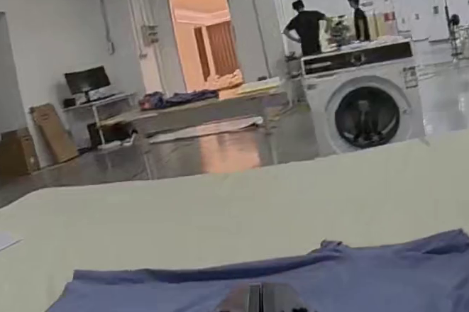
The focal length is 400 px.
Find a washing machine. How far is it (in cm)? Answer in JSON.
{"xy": [362, 98], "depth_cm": 213.1}
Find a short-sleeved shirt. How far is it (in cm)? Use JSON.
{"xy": [306, 23], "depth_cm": 614.2}
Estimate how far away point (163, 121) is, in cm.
213.3
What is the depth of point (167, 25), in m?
7.32
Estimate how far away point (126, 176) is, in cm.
405.6
